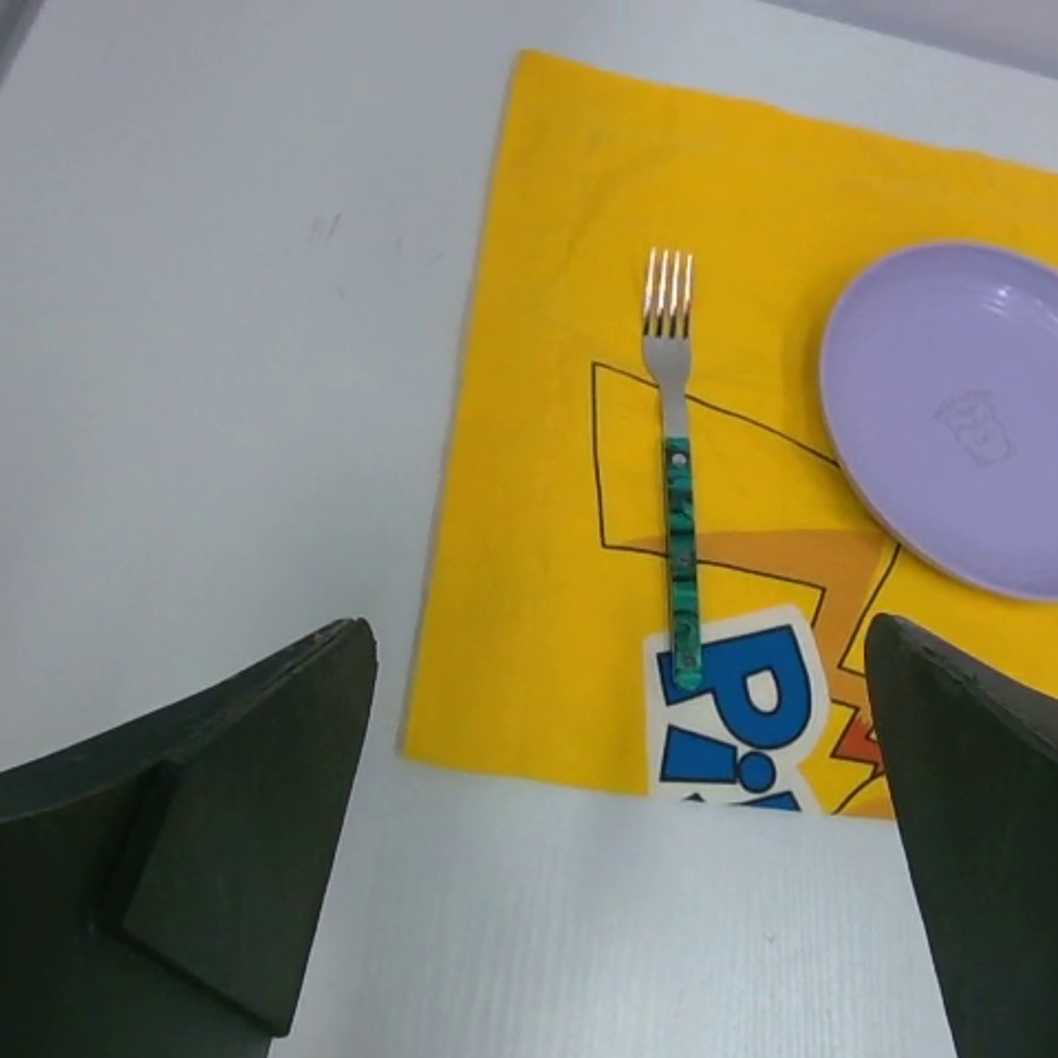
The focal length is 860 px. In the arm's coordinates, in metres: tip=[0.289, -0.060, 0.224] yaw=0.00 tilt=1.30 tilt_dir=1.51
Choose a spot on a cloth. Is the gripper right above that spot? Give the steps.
Cloth: pixel (538, 682)
Going straight down, the gripper lands at: (508, 794)
Error right in the picture ~ 0.010 m
Error up in the picture ~ 0.044 m
Picture right, in the arm's axes = (cos(yaw), sin(yaw)) = (cos(0.00), sin(0.00)) = (1.000, 0.000)
Picture up, in the arm's axes = (-sin(yaw), cos(yaw)) = (0.000, 1.000)
Move = error right * picture right + error up * picture up = 0.010 * (1.000, 0.000) + 0.044 * (0.000, 1.000) = (0.010, 0.044) m
Target = tip + move = (0.289, -0.060) + (0.010, 0.044) = (0.299, -0.016) m
Distance to move = sqrt(0.010**2 + 0.044**2) = 0.045 m
Lined up (within 0.02 m)? 0.045 >= 0.02, so no
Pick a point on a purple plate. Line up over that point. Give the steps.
Purple plate: pixel (1003, 424)
Going straight down, the gripper lands at: (508, 794)
Error right in the picture ~ 0.244 m
Error up in the picture ~ 0.188 m
Picture right, in the arm's axes = (cos(yaw), sin(yaw)) = (cos(0.00), sin(0.00)) = (1.000, 0.000)
Picture up, in the arm's axes = (-sin(yaw), cos(yaw)) = (0.000, 1.000)
Move = error right * picture right + error up * picture up = 0.244 * (1.000, 0.000) + 0.188 * (0.000, 1.000) = (0.244, 0.188) m
Target = tip + move = (0.289, -0.060) + (0.244, 0.188) = (0.533, 0.128) m
Distance to move = sqrt(0.244**2 + 0.188**2) = 0.308 m
Lined up before the move (within 0.02 m)? 0.308 >= 0.02, so no
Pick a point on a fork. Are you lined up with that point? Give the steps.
Fork: pixel (671, 270)
Going straight down, the gripper lands at: (508, 794)
Error right in the picture ~ 0.068 m
Error up in the picture ~ 0.258 m
Picture right, in the arm's axes = (cos(yaw), sin(yaw)) = (cos(0.00), sin(0.00)) = (1.000, 0.000)
Picture up, in the arm's axes = (-sin(yaw), cos(yaw)) = (0.000, 1.000)
Move = error right * picture right + error up * picture up = 0.068 * (1.000, 0.000) + 0.258 * (0.000, 1.000) = (0.068, 0.258) m
Target = tip + move = (0.289, -0.060) + (0.068, 0.258) = (0.357, 0.198) m
Distance to move = sqrt(0.068**2 + 0.258**2) = 0.267 m
Lined up (within 0.02 m)? 0.267 >= 0.02, so no
